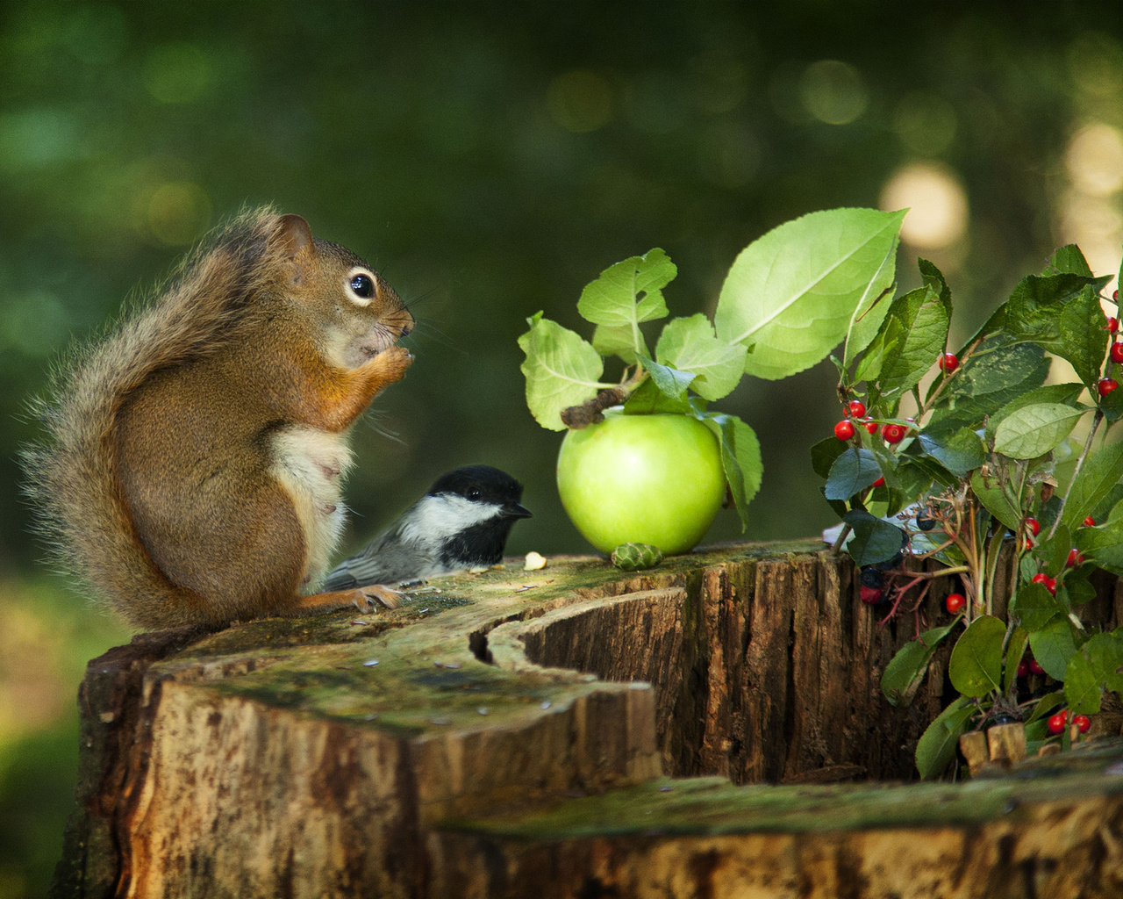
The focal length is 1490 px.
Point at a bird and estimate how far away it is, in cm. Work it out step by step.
Position in the image: (439, 530)
Edges: (323, 589), (520, 488)
Apparent size = √((520 − 323)² + (589 − 488)²) = 221 px
True size ≈ 9.9 cm
Distance from the camera = focal length × true size / apparent size = 1490 × 9.9 / 221 = 66.7 cm
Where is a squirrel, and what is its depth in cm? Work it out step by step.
Position in the image: (219, 430)
Edges: (115, 606), (333, 245)
Apparent size = √((333 − 115)² + (606 − 245)²) = 422 px
True size ≈ 14.1 cm
Distance from the camera = focal length × true size / apparent size = 1490 × 14.1 / 422 = 49.8 cm
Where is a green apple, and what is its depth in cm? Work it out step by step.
Position in the image: (641, 480)
Edges: (558, 477), (725, 485)
Apparent size = √((725 − 558)² + (485 − 477)²) = 167 px
True size ≈ 6.1 cm
Distance from the camera = focal length × true size / apparent size = 1490 × 6.1 / 167 = 54.4 cm
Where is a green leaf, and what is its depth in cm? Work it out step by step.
Position in the image: (806, 288)
Edges: (728, 341), (903, 212)
Apparent size = √((903 − 728)² + (341 − 212)²) = 217 px
True size ≈ 7.9 cm
Distance from the camera = focal length × true size / apparent size = 1490 × 7.9 / 217 = 54.2 cm
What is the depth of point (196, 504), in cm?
48.3
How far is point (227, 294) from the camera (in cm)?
52.1
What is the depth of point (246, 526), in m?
0.486
